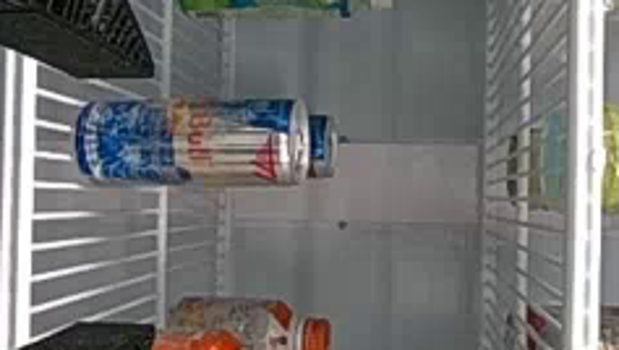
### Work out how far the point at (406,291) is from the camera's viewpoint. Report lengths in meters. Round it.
0.60 m

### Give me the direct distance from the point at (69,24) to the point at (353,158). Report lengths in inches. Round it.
19 in

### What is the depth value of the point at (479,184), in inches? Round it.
23 in

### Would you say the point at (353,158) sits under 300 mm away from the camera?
no

